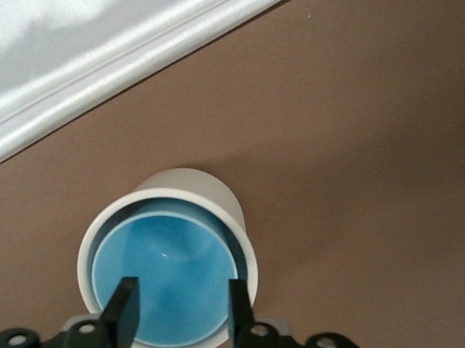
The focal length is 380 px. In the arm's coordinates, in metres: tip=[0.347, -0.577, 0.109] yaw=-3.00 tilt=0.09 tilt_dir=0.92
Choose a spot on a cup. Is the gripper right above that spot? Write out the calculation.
Cup: pixel (174, 233)
Where the gripper would land: (200, 236)
Offset right in the picture ≈ -0.019 m
Offset up in the picture ≈ 0.001 m
Picture right, in the arm's axes = (cos(yaw), sin(yaw)) = (cos(-3.00), sin(-3.00)) = (-0.990, -0.141)
Picture up, in the arm's axes = (-sin(yaw), cos(yaw)) = (0.141, -0.990)
Move = offset right * picture right + offset up * picture up = -0.019 * (-0.990, -0.141) + 0.001 * (0.141, -0.990) = (0.019, 0.002) m
Target = tip + move = (0.347, -0.577) + (0.019, 0.002) = (0.366, -0.575) m
Length of the move = sqrt(0.019^2 + 0.002^2) = 0.019 m
Lined up (within 0.02 m)? 0.019 < 0.02, so yes
